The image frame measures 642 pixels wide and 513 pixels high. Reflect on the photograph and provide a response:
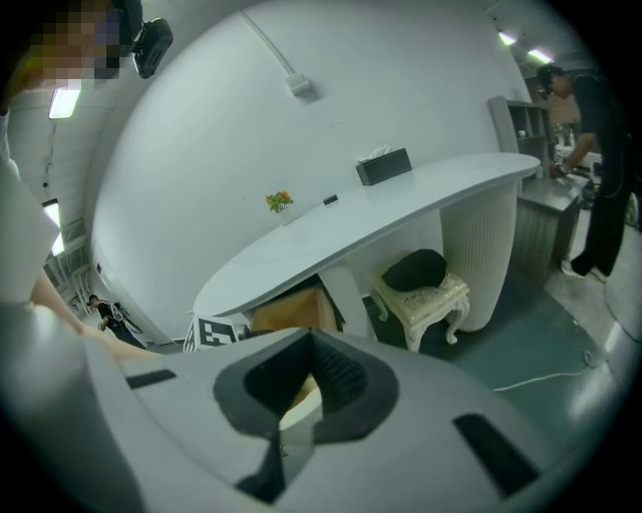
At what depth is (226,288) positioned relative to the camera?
33.5 cm

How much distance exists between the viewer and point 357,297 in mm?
480

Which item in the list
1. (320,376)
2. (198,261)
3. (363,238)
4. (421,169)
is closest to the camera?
(320,376)

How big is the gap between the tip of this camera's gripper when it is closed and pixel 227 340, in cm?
13.5

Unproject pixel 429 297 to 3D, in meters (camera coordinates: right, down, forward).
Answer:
(0.366, 0.131, 0.412)

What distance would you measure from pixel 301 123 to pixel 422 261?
76.2 centimetres

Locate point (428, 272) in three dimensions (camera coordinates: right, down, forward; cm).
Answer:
(36.9, 5.1, 42.8)

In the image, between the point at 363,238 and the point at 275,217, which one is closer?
the point at 363,238

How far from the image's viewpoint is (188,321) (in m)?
1.232

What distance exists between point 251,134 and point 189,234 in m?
0.723

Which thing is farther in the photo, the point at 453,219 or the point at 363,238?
the point at 453,219

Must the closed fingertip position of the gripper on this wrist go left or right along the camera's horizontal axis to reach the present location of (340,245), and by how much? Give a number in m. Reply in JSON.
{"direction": "right", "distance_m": 0.047}

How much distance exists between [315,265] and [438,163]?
2.190ft

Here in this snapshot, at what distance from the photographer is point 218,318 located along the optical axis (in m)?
0.192

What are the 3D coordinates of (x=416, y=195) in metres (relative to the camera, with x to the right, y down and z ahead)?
(0.213, -0.128, 0.273)

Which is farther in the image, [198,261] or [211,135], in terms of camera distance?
[198,261]

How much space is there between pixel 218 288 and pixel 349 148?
75.8 cm

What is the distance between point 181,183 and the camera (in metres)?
0.673

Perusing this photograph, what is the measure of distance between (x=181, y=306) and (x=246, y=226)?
3.824 ft

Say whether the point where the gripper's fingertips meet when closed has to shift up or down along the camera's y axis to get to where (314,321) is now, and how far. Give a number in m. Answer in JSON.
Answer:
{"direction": "down", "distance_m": 0.141}

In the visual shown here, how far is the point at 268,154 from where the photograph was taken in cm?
62.7

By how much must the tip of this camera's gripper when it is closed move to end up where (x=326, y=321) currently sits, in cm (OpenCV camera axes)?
(3.0, 8.2, 19.5)

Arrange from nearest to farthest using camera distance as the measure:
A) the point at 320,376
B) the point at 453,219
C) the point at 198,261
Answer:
the point at 320,376 → the point at 453,219 → the point at 198,261

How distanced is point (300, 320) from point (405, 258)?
42.8cm

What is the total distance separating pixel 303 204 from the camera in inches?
28.80

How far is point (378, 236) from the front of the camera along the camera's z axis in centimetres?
22.7

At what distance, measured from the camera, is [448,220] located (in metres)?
0.419
